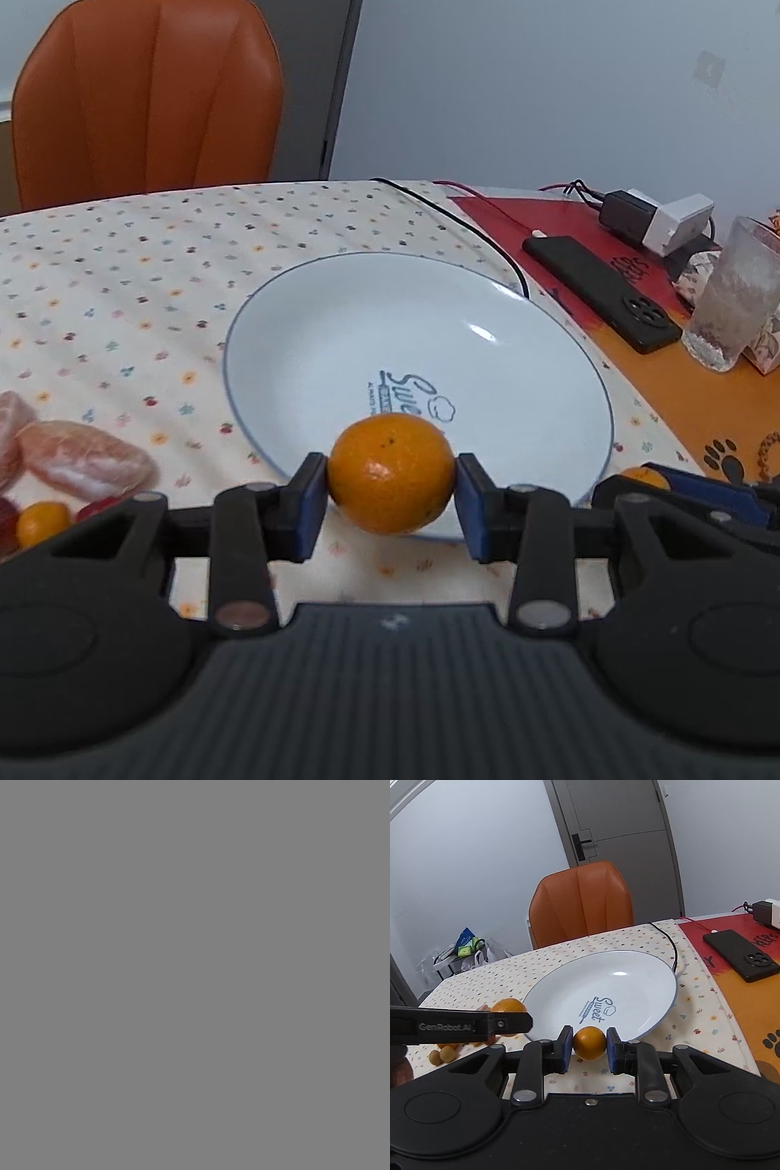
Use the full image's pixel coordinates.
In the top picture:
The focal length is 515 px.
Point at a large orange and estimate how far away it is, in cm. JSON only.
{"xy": [390, 476], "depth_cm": 13.4}
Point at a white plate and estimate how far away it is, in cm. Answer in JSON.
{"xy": [331, 324], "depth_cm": 30.9}
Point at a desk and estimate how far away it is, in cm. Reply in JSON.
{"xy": [55, 296], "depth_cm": 29.4}
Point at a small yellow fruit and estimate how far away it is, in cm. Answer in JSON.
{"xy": [41, 523], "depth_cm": 16.7}
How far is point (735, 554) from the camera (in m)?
0.066
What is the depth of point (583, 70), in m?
0.876
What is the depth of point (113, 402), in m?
0.242
